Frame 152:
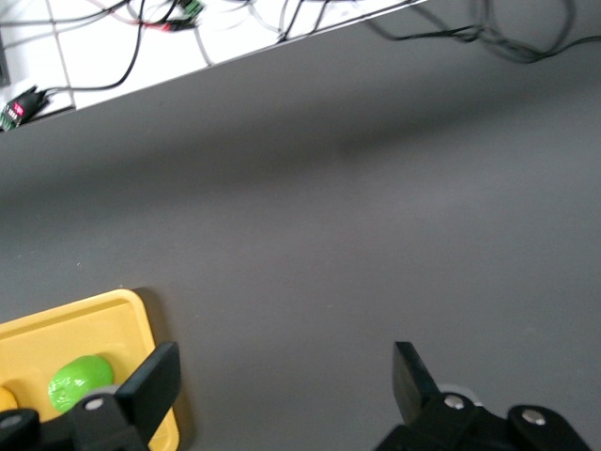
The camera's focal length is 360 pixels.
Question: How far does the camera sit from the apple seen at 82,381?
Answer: The camera is separated from the apple seen at 82,381 by 51.3 centimeters.

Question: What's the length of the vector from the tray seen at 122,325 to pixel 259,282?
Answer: The tray seen at 122,325 and pixel 259,282 sit about 23.1 centimeters from each other.

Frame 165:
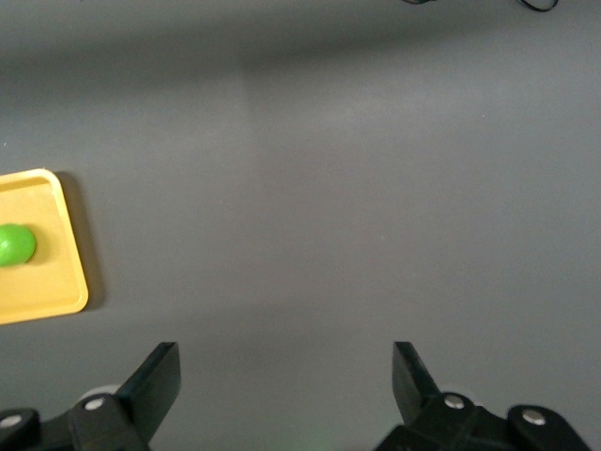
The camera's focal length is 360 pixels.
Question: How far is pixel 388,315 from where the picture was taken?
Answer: The camera is separated from pixel 388,315 by 66.1 centimeters.

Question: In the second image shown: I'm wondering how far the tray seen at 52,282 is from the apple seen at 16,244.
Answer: In the real scene, the apple seen at 16,244 and the tray seen at 52,282 are separated by 9.7 centimeters, point to point.

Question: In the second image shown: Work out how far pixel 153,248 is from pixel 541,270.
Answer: The distance from pixel 153,248 to pixel 541,270 is 69.8 centimeters.

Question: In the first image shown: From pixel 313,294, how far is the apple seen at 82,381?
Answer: The distance from pixel 313,294 to the apple seen at 82,381 is 35.3 centimeters.

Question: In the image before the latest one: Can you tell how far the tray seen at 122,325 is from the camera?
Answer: The tray seen at 122,325 appears at a camera distance of 57.2 centimeters.

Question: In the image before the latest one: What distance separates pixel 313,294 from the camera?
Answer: Relative to the camera, pixel 313,294 sits at a depth of 55.1 centimeters.

